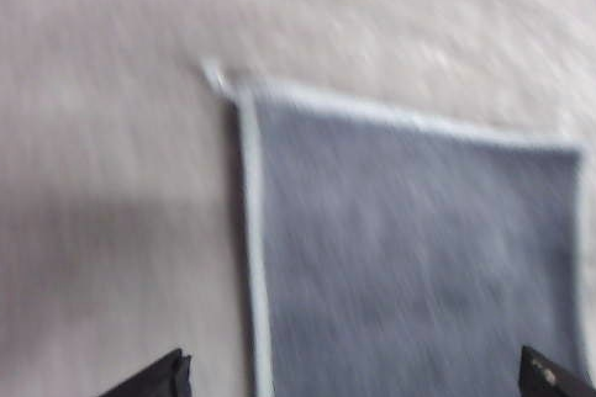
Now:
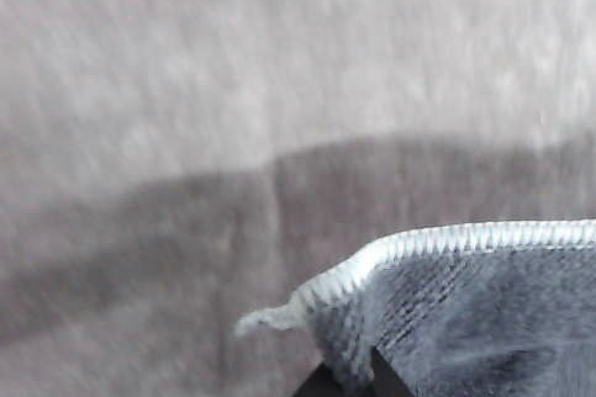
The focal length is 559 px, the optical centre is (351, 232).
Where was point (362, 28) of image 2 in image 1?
[366, 82]
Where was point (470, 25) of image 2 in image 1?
[433, 101]
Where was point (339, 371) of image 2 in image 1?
on the gripper
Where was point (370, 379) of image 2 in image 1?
on the gripper
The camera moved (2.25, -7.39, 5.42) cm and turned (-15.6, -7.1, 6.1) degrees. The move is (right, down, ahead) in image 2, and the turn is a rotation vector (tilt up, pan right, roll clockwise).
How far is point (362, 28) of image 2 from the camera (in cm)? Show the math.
Same point in image 1: (366, 82)
Lens distortion: small
Without the rotation = (366, 82) rotated by (15.6, 7.1, -6.1) degrees = (415, -106)
Disparity in y = -106 - 28 = -134 px
Pixels from centre = -106 - 232 = -338 px
Depth = (focal length * move down - pixels from centre * move ahead) / disparity = (559 * (-7.39) - (-338) * 5.42) / (-134) = (-4131.01 - (-1831.96)) / (-134) = -2299.05 / (-134) = 17.2 cm
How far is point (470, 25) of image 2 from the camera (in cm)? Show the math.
Same point in image 1: (433, 101)
Lens distortion: small
Without the rotation = (433, 101) rotated by (15.6, 7.1, -6.1) degrees = (494, -95)
Disparity in y = -95 - 25 = -120 px
Pixels from centre = -95 - 232 = -327 px
Depth = (focal length * move down - pixels from centre * move ahead) / disparity = (559 * (-7.39) - (-327) * 5.42) / (-120) = (-4131.01 - (-1772.34)) / (-120) = -2358.67 / (-120) = 19.7 cm
